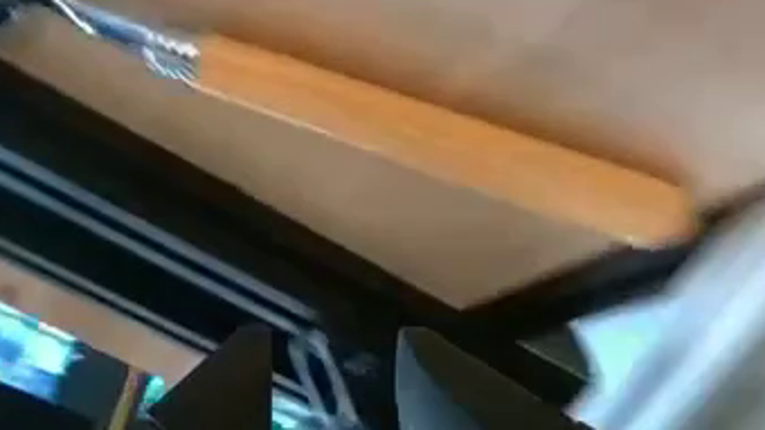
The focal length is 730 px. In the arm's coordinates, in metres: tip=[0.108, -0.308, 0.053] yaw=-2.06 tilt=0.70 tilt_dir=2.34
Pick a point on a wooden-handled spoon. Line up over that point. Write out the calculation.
Wooden-handled spoon: pixel (158, 41)
Going straight down, the gripper lands at: (418, 36)
Offset right in the image ~ -0.055 m
Offset up in the image ~ -0.008 m
Image right, in the arm's axes = (cos(yaw), sin(yaw)) = (cos(-2.06), sin(-2.06)) = (-0.470, -0.883)
Image up, in the arm's axes = (-sin(yaw), cos(yaw)) = (0.883, -0.470)
Move = offset right * image right + offset up * image up = -0.055 * (-0.470, -0.883) + (-0.008) * (0.883, -0.470) = (0.019, 0.052) m
Target = tip + move = (0.108, -0.308) + (0.019, 0.052) = (0.127, -0.256) m
Distance to move = sqrt(0.019**2 + 0.052**2) = 0.055 m
Lined up to begin with (within 0.02 m)? 0.055 >= 0.02, so no
